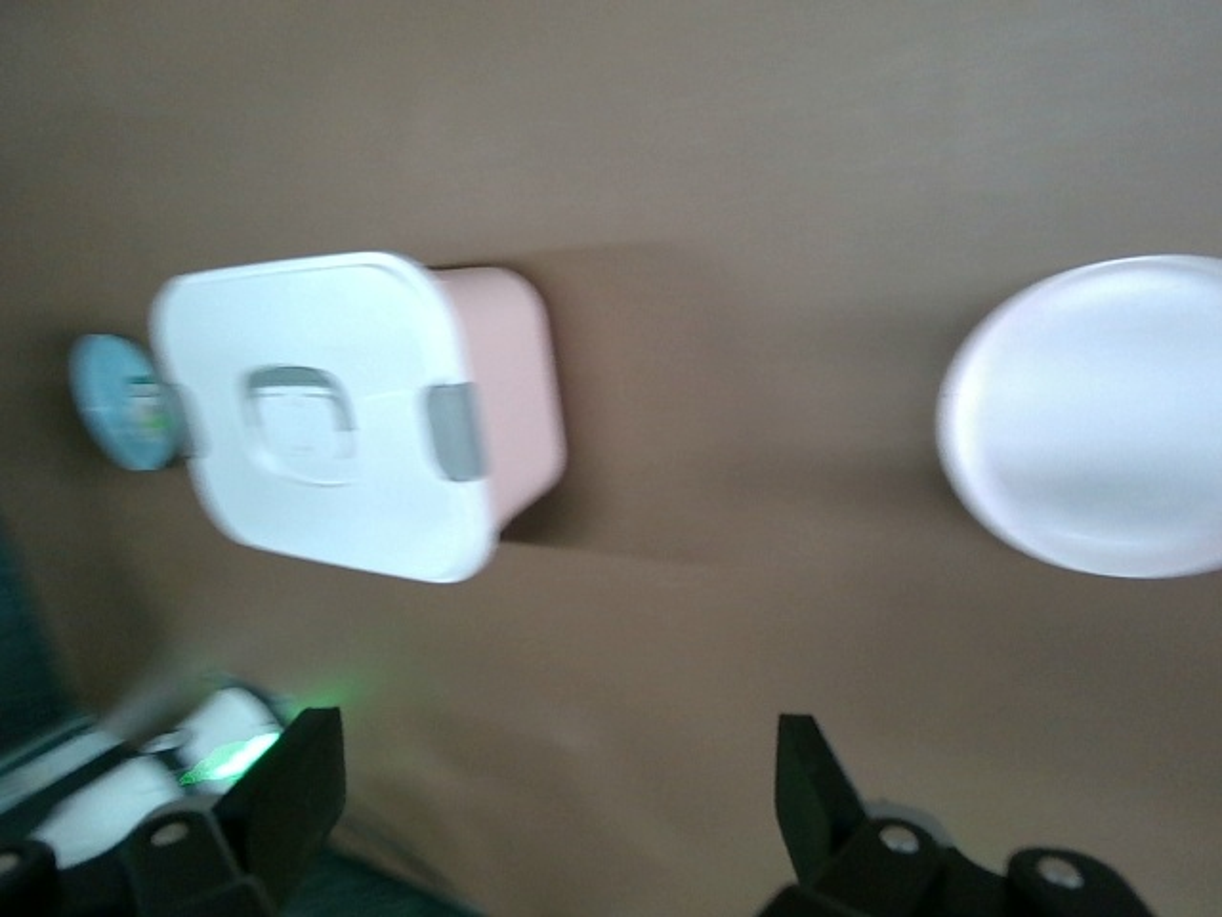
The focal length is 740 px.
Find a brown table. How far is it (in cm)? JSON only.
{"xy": [764, 230], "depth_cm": 49.2}
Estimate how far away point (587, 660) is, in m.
0.70
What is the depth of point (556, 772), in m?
0.78
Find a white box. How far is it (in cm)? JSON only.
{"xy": [325, 411], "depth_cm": 54.5}
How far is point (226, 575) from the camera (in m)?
1.00
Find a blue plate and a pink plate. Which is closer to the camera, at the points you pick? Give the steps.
Blue plate: at (117, 402), depth ≈ 97.3 cm
Pink plate: at (1089, 423), depth ≈ 43.1 cm
Depths: 43.1 < 97.3
Closer: pink plate
